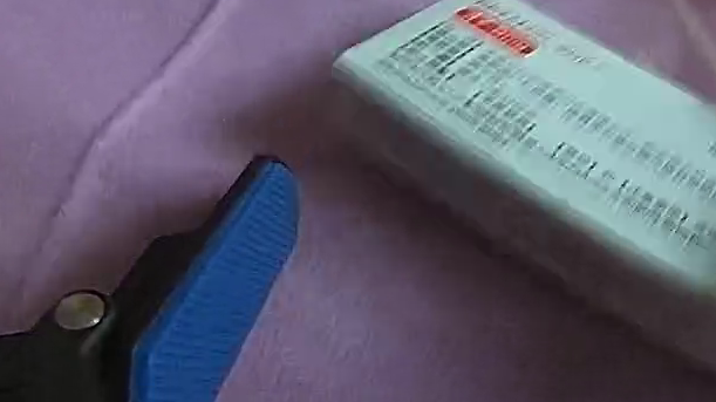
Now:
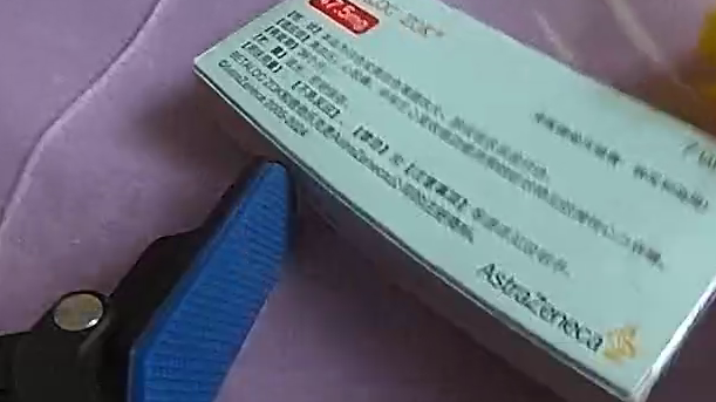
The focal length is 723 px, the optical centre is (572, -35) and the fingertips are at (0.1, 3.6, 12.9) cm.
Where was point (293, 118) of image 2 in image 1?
[487, 127]
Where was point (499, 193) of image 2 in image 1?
[701, 215]
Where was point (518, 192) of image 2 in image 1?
[714, 216]
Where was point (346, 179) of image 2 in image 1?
[564, 190]
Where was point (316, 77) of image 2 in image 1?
[497, 90]
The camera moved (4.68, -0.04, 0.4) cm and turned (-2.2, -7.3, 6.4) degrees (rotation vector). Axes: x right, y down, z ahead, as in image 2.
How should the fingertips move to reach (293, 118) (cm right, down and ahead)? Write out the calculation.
In image 1: (487, 127)
Lens distortion: large, but it mostly cancels out here
With the camera's turn undone = (487, 127) rotated by (2.2, 7.3, -6.4) degrees = (596, 101)
Disparity in x = 596 - 293 = 303 px
Pixels from centre = 596 - 572 = 24 px
Depth = (focal length × move right - pixels from centre × move ahead) / disparity = (723 × 4.68 - 24 × 0.4) / 303 = (3383.64 - 9.6) / 303 = 3374.04 / 303 = 11.1 cm
Right of the camera ≈ -4.6 cm
Down from the camera ≈ 2.5 cm
Offset = (right, down, depth) - fingertips = (-4.6, 2.5, 11.1) - (0.1, 3.6, 12.9) = (-4.7, -1.1, -1.8) cm
Would closing now pinch that exact spot? maybe
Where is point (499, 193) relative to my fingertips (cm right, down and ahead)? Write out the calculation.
In image 1: (701, 215)
Lens distortion: large, but it mostly cancels out here
With the camera's turn undone = (701, 215) rotated by (2.2, 7.3, -6.4) degrees = (823, 171)
Disparity in x = 823 - 499 = 324 px
Pixels from centre = 823 - 572 = 251 px
Depth = (focal length × move right - pixels from centre × move ahead) / disparity = (723 × 4.68 - 251 × 0.4) / 324 = (3383.64 - 100.4) / 324 = 3283.24 / 324 = 10.1 cm
Right of the camera = (x - centre x) × depth / focal length = (499 - 572) × 10.1 / 723 = -1.0 cm
Down from the camera = (y - centre y) × depth / focal length = (193 - (-35)) × 10.1 / 723 = 3.2 cm
Offset = (right, down, depth) - fingertips = (-1.0, 3.2, 10.1) - (0.1, 3.6, 12.9) = (-1.1, -0.4, -2.8) cm
Would closing now pinch that exact spot? maybe
